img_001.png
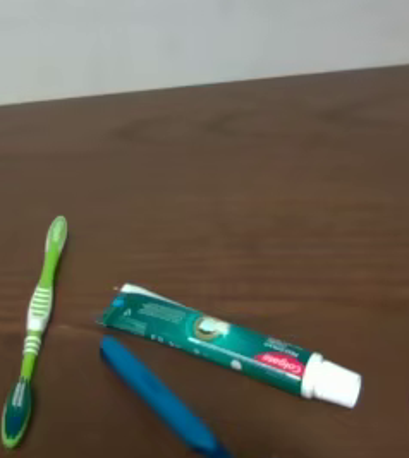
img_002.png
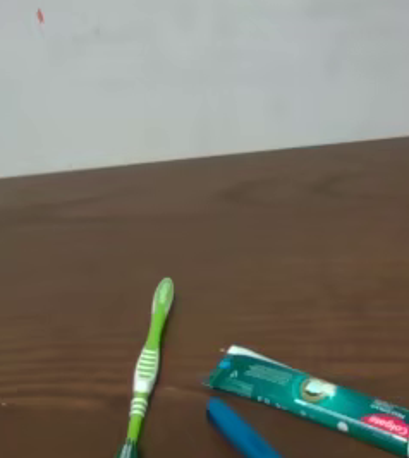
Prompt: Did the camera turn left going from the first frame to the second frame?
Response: yes

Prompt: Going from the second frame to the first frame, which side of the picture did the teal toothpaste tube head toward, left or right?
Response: left

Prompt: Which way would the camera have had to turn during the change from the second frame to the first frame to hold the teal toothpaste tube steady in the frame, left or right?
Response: left

